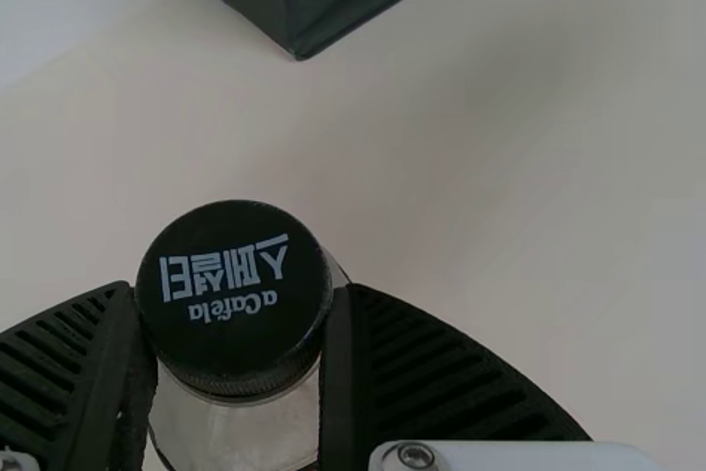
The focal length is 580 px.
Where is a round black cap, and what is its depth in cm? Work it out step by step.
Pixel: (233, 288)
Edge pixels: (233, 200), (233, 398)
Span in the image = 398 − 200 = 198 px
Physical span ≈ 4.2 cm
Distance from the camera = focal length × physical span ÷ span in the image = 580 × 4.2 ÷ 198 = 12.3 cm
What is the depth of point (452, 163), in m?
0.373
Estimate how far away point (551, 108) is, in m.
0.388
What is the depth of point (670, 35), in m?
0.410
